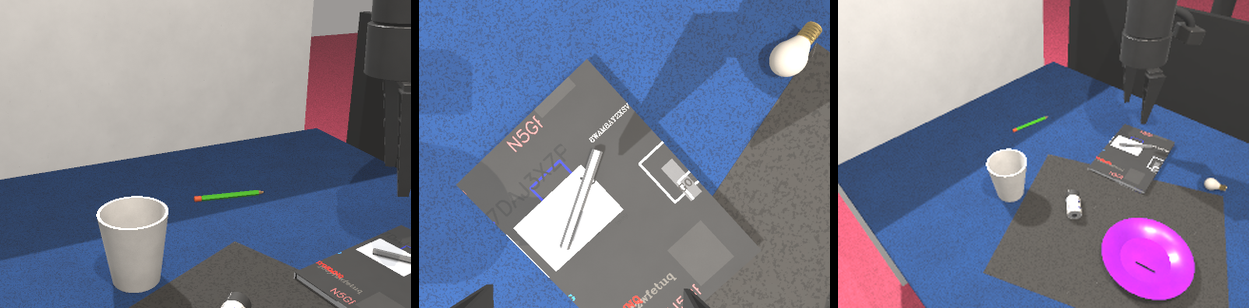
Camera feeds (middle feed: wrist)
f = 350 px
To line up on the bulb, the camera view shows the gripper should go up.
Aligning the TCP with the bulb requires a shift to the right.
